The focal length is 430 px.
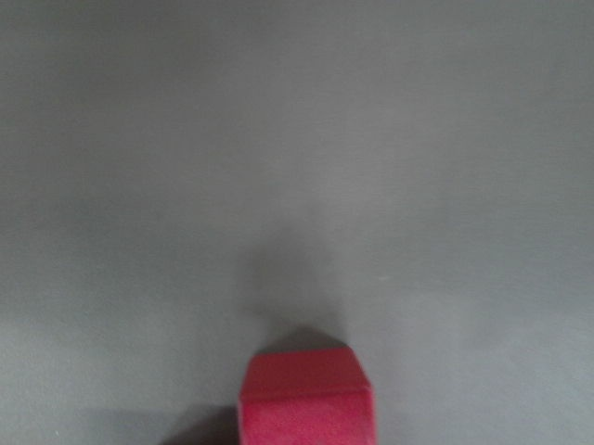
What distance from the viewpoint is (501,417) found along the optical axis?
8.30 inches

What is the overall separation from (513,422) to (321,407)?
0.121 metres

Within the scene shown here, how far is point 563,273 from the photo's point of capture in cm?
21.0

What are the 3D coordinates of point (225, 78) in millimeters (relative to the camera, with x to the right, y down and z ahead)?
(-34, -70, 206)

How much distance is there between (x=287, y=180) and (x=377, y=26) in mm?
86

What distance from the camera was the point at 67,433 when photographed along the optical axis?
0.206 metres

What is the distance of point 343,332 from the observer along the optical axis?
20.9 centimetres

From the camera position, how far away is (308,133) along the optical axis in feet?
0.679

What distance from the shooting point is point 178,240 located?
0.676ft

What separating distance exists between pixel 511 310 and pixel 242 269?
0.434 ft

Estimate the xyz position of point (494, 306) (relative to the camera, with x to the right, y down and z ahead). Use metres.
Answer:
(0.096, 0.040, 0.210)

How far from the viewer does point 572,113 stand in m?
0.209

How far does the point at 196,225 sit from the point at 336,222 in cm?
6.7

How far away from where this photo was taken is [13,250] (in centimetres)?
20.4

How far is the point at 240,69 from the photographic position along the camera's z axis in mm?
206

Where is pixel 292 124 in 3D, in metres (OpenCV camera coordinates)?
(-0.002, -0.048, 0.207)

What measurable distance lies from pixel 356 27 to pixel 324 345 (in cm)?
15.4

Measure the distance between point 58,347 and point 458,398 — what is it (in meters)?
0.194
